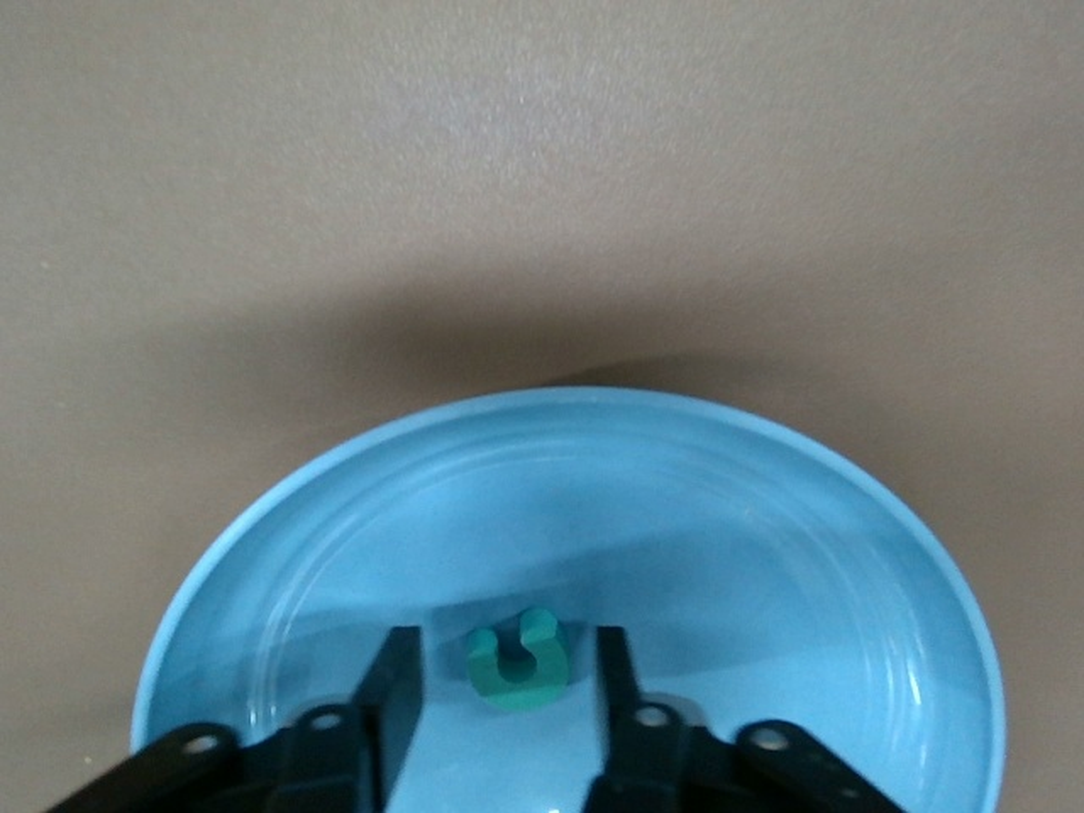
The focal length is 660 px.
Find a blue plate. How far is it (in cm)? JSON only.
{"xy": [763, 542], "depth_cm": 15.5}
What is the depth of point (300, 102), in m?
0.132
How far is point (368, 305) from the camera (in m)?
0.145
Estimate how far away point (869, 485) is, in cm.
13.8
